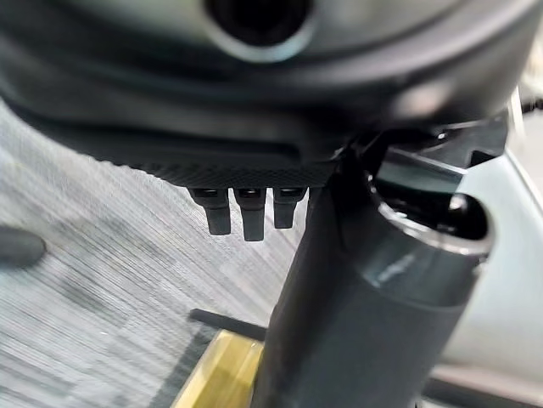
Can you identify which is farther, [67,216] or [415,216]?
[67,216]

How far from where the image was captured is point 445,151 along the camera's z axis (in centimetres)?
6.1

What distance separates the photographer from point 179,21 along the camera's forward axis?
0.040m

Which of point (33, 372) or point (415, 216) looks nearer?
point (415, 216)

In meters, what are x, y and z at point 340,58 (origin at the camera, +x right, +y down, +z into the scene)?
(0.010, -0.027, 0.045)

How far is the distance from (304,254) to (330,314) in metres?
0.017

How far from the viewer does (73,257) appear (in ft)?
1.658

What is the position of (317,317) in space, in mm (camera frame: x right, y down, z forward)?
(9, 26, 66)

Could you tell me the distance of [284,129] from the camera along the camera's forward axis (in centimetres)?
5.6

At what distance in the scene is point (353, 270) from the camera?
0.058 metres

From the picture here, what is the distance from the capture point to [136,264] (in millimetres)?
570

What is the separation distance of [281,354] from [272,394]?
18 mm

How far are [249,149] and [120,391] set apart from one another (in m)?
0.723

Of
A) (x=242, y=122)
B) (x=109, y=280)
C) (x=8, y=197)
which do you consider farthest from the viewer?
(x=109, y=280)

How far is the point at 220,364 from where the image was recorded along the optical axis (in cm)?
55.7

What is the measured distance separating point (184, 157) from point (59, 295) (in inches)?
24.31

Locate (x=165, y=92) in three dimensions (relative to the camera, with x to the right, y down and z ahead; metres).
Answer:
(-0.022, -0.023, 0.048)

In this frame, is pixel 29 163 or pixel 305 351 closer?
pixel 305 351

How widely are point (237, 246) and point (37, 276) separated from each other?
41.6 cm

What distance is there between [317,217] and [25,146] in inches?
24.27

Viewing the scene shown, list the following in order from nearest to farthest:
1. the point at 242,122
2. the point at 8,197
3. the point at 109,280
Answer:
the point at 242,122 < the point at 8,197 < the point at 109,280

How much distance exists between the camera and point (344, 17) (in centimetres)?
4.1

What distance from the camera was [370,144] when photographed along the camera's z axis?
6.5 centimetres
